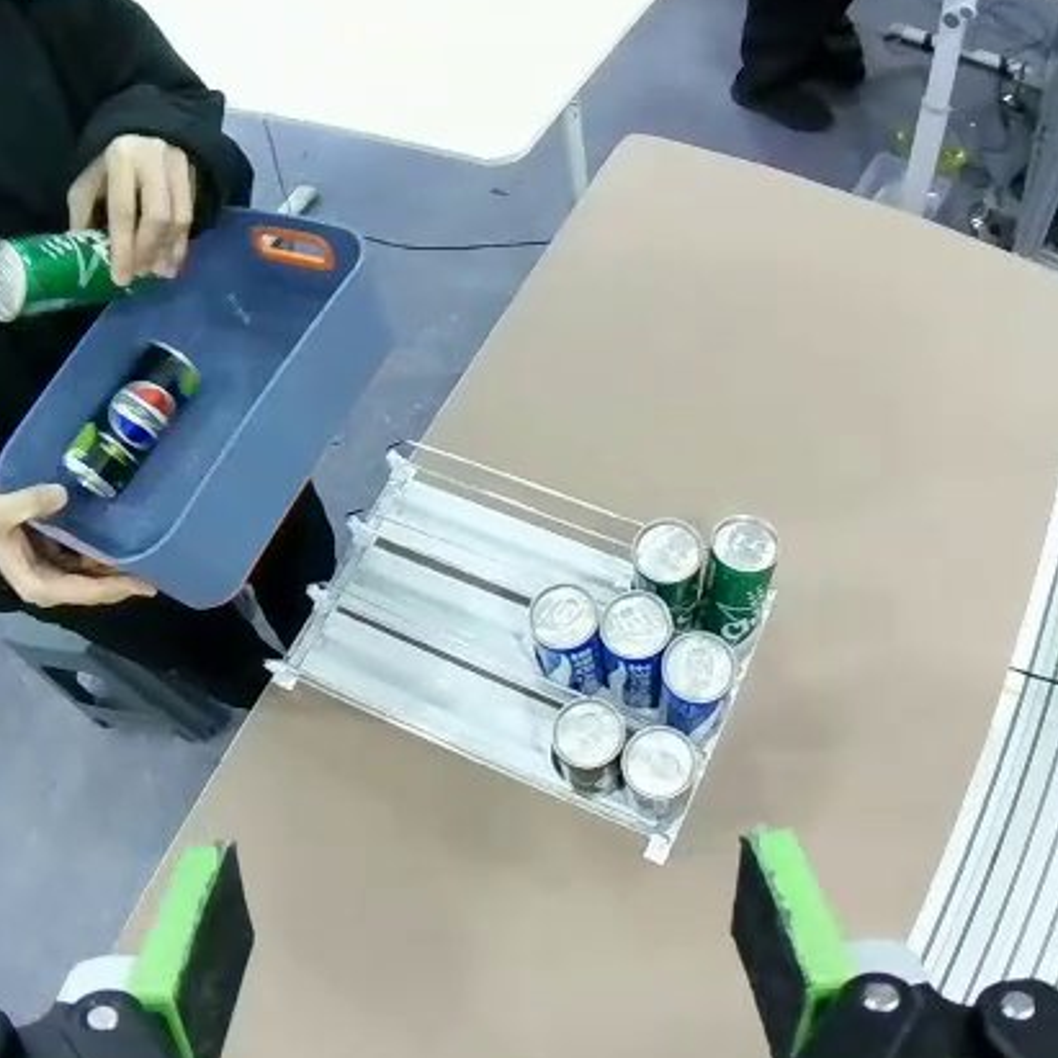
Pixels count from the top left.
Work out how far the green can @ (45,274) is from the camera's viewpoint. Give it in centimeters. 53.5
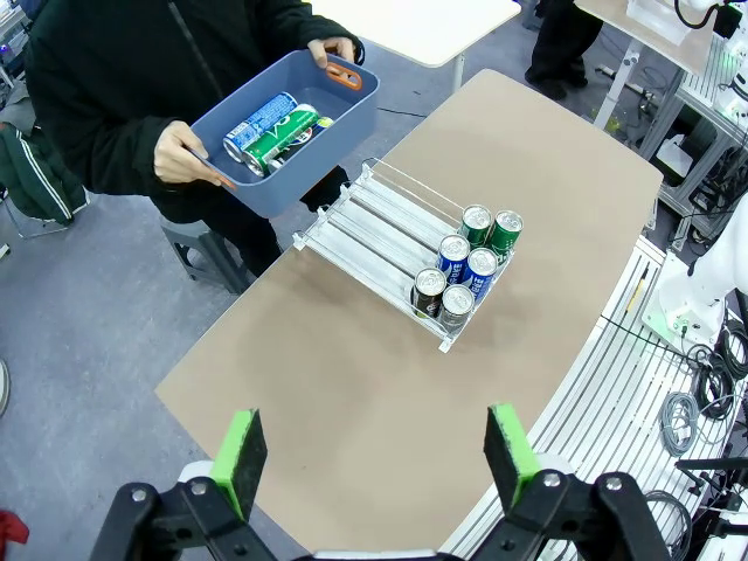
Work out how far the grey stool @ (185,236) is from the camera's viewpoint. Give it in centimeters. 146.3
